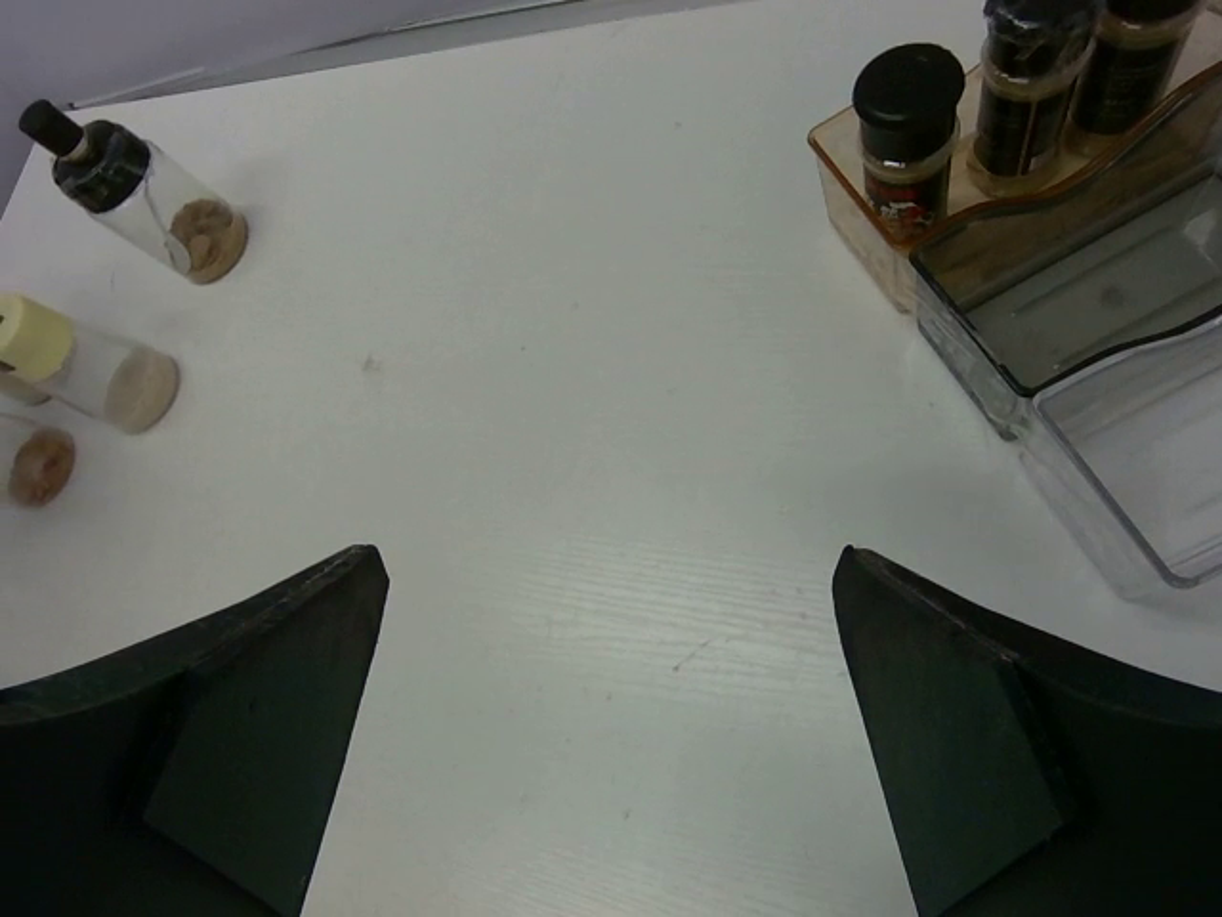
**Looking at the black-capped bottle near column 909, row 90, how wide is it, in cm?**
I'd say 3.9 cm.

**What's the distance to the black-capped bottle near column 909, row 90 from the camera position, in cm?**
About 28.6 cm.

